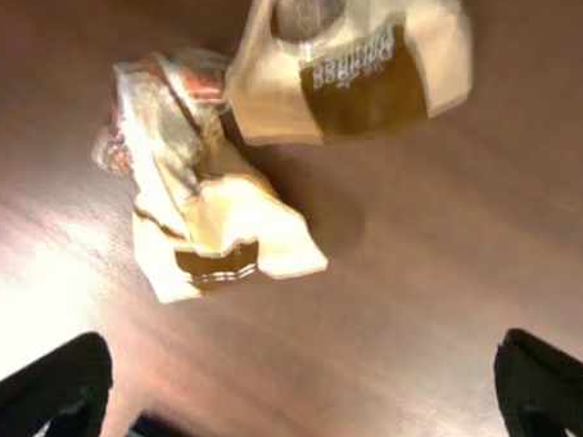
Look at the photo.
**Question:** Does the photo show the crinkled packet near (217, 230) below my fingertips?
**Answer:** no

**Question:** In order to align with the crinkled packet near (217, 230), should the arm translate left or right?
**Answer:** left

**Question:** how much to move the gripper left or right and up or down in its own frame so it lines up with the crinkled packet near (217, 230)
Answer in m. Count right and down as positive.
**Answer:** -0.066, 0.069

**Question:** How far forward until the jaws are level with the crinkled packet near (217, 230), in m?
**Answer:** 0.180

